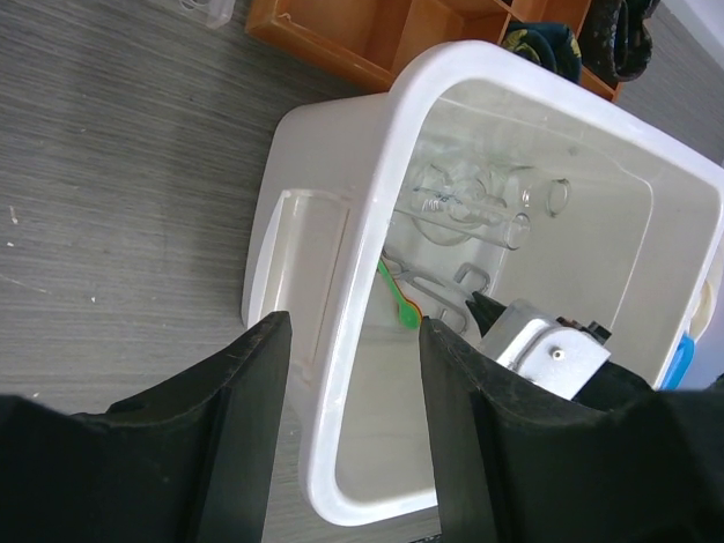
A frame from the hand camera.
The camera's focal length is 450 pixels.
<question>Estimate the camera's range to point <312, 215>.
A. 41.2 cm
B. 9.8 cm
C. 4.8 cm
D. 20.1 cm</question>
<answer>D</answer>
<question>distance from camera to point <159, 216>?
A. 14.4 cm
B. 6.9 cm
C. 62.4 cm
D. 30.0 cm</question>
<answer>D</answer>
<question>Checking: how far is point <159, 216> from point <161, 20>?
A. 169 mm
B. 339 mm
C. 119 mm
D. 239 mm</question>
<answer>C</answer>
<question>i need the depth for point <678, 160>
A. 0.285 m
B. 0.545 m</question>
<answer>A</answer>
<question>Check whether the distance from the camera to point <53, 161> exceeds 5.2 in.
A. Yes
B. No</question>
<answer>A</answer>
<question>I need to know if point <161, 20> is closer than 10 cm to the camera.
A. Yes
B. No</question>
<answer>B</answer>
